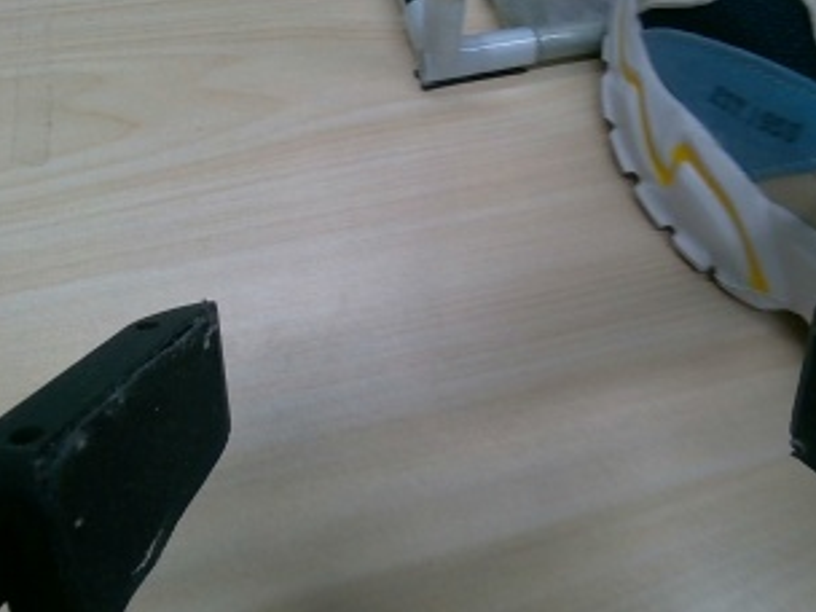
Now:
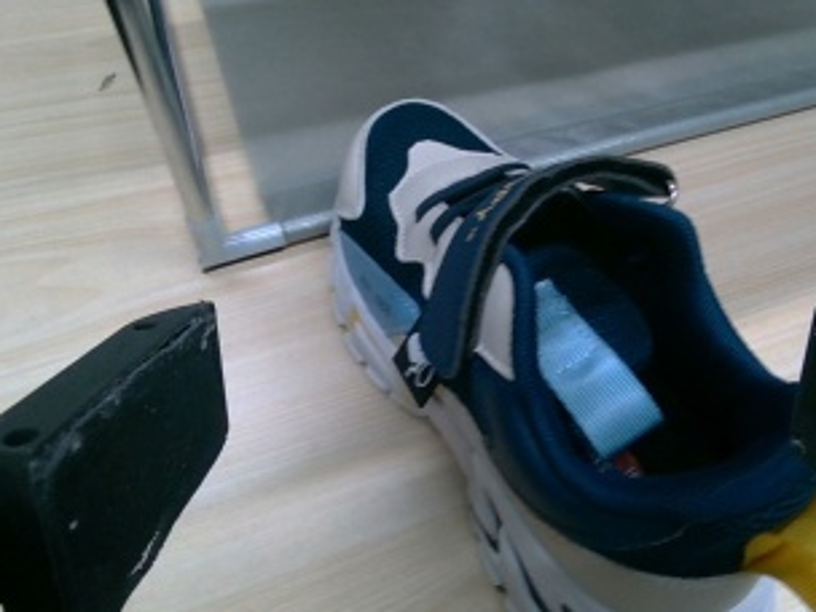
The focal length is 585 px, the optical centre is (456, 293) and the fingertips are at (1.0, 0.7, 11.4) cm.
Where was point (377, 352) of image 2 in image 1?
[719, 208]
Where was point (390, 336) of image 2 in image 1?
[766, 180]
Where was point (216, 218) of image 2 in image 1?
[461, 6]
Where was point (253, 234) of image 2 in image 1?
[498, 41]
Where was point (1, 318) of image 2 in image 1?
[157, 124]
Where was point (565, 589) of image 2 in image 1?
out of view
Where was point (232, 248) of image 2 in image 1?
[470, 56]
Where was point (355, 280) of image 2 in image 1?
[689, 100]
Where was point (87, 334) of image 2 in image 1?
[274, 155]
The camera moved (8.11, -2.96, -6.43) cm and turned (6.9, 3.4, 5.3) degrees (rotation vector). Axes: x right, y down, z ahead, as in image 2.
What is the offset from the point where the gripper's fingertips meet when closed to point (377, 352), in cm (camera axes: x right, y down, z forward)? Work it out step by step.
Same point in image 1: (719, 208)
Lens distortion: small
Without the rotation = (719, 208) rotated by (-6.9, -3.4, -5.3) degrees = (670, 259)
Shift in x = 670 − 377 = 293 px
Pixels from centre = 670 − 456 = 214 px
Depth = (focal length × move right − pixels from centre × move ahead) ÷ shift = (585 × 8.11 − 214 × (-6.43)) ÷ 293 = (4744.35 − (-1376.02)) ÷ 293 = 6120.37 ÷ 293 = 20.9 cm
Right of the camera = (x − centre x) × depth ÷ focal length = (377 − 456) × 20.9 ÷ 585 = -2.8 cm
Down from the camera = (y − centre y) × depth ÷ focal length = (352 − 293) × 20.9 ÷ 585 = 2.1 cm
Offset = (right, down, depth) − fingertips = (-2.8, 2.1, 20.9) − (1.0, 0.7, 11.4) = (-3.8, 1.4, 9.5) cm
Between the fingers? no
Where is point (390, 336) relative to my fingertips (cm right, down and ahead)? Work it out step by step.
Same point in image 1: (766, 180)
Lens distortion: small
Without the rotation = (766, 180) rotated by (-6.9, -3.4, -5.3) degrees = (710, 229)
Shift in x = 710 − 390 = 320 px
Pixels from centre = 710 − 456 = 254 px
Depth = (focal length × move right − pixels from centre × move ahead) ÷ shift = (585 × 8.11 − 254 × (-6.43)) ÷ 320 = (4744.35 − (-1633.22)) ÷ 320 = 6377.57 ÷ 320 = 19.9 cm
Right of the camera = (x − centre x) × depth ÷ focal length = (390 − 456) × 19.9 ÷ 585 = -2.2 cm
Down from the camera = (y − centre y) × depth ÷ focal length = (336 − 293) × 19.9 ÷ 585 = 1.5 cm
Offset = (right, down, depth) − fingertips = (-2.2, 1.5, 19.9) − (1.0, 0.7, 11.4) = (-3.2, 0.8, 8.5) cm
Between the fingers? no
